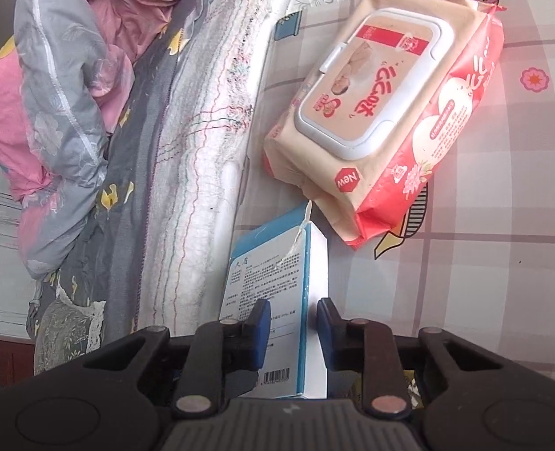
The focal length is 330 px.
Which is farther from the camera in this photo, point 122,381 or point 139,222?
point 139,222

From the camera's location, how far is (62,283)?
84.6cm

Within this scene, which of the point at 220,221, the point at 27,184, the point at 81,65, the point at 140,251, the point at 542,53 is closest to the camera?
the point at 542,53

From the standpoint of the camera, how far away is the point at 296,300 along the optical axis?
150mm

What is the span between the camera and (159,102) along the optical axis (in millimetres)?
468

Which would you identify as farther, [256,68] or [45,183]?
[45,183]

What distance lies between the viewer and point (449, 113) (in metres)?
0.173

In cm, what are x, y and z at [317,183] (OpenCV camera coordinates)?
(2.6, -2.8, 21.8)

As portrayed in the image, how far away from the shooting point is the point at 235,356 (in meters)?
0.095

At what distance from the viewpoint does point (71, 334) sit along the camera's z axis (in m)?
0.477

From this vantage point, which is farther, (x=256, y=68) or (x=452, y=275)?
(x=256, y=68)

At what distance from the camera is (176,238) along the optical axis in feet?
0.999

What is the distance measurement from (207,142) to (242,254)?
6.42 inches

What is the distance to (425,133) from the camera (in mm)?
173

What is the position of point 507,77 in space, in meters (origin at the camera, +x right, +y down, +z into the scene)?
(0.160, -0.105, 0.175)

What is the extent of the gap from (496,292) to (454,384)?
0.140 metres

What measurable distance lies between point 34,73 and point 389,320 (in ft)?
2.436

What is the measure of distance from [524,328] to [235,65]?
0.361 m

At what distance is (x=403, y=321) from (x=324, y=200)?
0.319 feet

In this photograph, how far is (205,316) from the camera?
0.973ft

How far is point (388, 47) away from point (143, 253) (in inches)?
13.88

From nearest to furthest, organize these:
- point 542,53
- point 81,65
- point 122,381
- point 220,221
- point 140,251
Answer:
point 122,381 → point 542,53 → point 220,221 → point 140,251 → point 81,65

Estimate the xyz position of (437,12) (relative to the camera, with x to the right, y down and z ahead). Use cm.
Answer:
(10.4, -14.2, 16.9)
